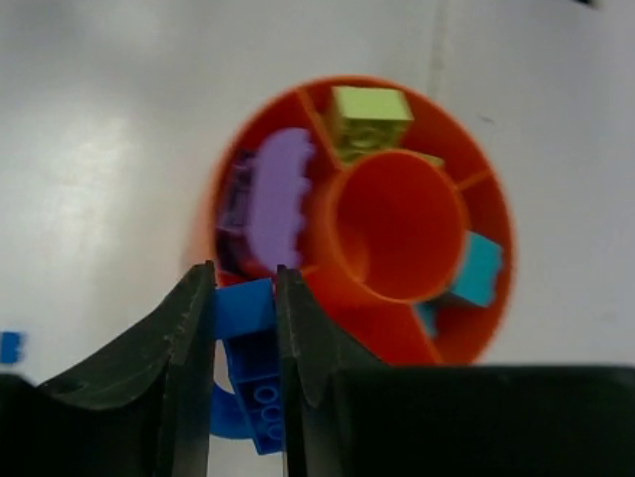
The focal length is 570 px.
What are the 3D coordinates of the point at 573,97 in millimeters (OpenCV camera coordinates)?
(188, -104, 426)

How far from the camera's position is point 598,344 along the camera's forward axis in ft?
1.304

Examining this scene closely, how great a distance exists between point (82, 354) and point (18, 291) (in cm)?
4.7

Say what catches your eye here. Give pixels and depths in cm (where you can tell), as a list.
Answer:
- blue brick (261, 401)
- purple brick (276, 198): 22.9 cm
- teal brick (476, 269): 27.2 cm
- yellow-green brick (368, 119): 25.3 cm

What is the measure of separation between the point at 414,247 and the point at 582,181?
209 millimetres

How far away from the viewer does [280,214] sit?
0.751ft

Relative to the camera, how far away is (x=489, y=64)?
0.404 m

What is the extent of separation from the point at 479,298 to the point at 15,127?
10.01 inches

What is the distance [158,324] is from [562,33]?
431 mm

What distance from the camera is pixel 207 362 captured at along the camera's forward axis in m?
0.086

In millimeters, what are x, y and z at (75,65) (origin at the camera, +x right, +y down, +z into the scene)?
(-137, -98, 306)

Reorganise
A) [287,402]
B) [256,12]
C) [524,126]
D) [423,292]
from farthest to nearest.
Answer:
1. [524,126]
2. [256,12]
3. [423,292]
4. [287,402]

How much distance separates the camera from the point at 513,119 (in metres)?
0.403

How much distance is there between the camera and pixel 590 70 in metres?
0.436

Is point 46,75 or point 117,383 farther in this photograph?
point 46,75

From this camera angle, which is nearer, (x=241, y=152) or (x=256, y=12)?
(x=241, y=152)

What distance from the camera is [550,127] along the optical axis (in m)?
0.414

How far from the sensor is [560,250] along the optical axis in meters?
0.399
